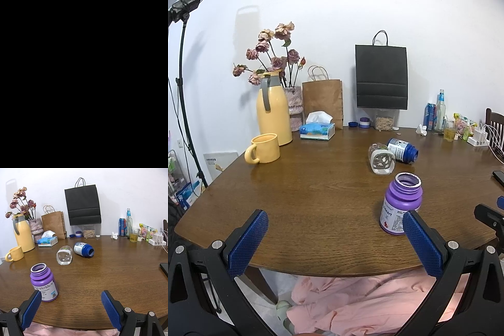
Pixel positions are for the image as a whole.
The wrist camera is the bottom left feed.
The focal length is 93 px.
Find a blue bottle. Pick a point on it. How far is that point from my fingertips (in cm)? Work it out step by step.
Where the fingertips would meet: pixel (72, 291), depth ≈ 12.9 cm
Blue bottle: pixel (83, 250), depth ≈ 41.3 cm
Ahead = object depth - fingertip depth = 41.3 - 12.9 = 28.4 cm
Right of the fingertips ≈ 5.3 cm
Down from the fingertips ≈ -10.6 cm
Straight-line distance = sqrt(ahead^2 + right^2 + down^2) = sqrt(28.4^2 + 5.3^2 + (-10.6)^2) = 30.8 cm
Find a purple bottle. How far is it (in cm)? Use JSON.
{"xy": [44, 284], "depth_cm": 21.1}
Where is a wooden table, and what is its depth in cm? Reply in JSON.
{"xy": [118, 277], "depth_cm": 28.6}
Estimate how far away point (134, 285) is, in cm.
24.1
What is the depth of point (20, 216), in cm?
55.6
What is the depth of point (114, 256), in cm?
41.2
